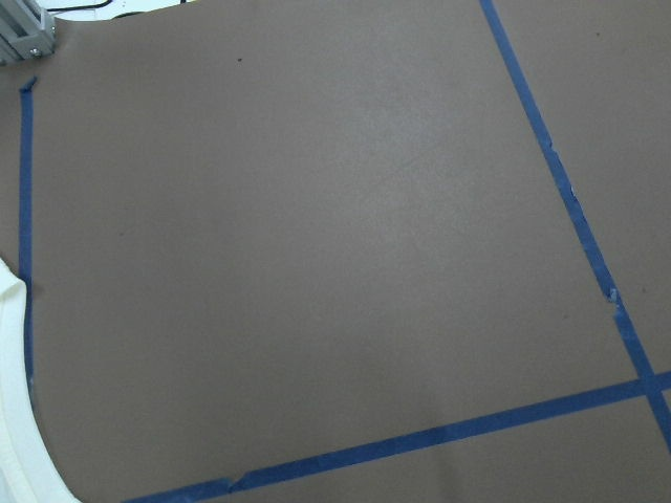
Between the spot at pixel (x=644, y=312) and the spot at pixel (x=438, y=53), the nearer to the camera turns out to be the spot at pixel (x=644, y=312).
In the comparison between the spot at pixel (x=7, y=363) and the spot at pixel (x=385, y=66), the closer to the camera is the spot at pixel (x=7, y=363).
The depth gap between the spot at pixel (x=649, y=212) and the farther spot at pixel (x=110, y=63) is 3.3 inches.
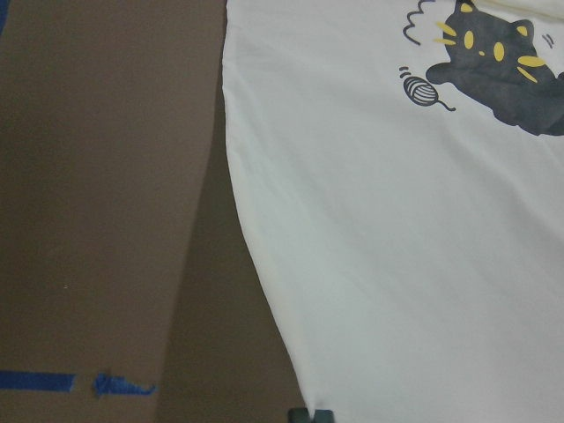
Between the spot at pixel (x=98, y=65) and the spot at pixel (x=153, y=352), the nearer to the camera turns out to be the spot at pixel (x=153, y=352).
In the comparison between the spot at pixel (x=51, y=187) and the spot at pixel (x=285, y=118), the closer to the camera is the spot at pixel (x=51, y=187).
